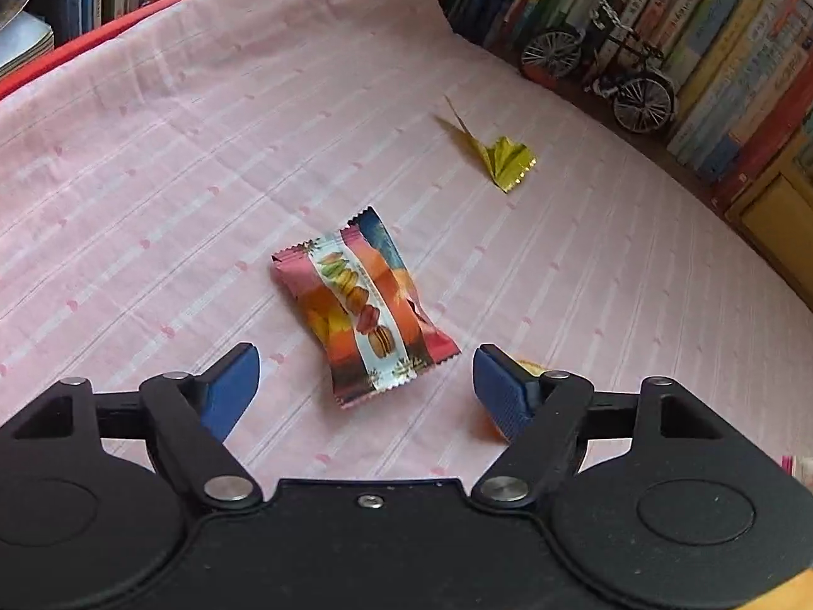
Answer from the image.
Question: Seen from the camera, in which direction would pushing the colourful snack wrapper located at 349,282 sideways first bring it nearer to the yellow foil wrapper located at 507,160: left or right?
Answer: right

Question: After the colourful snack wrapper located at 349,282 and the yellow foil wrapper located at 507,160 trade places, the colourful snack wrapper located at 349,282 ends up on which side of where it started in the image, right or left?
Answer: right

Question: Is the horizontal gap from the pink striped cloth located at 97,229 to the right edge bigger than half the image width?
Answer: yes

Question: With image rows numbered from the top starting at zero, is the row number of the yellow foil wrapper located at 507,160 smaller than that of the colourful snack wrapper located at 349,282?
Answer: yes

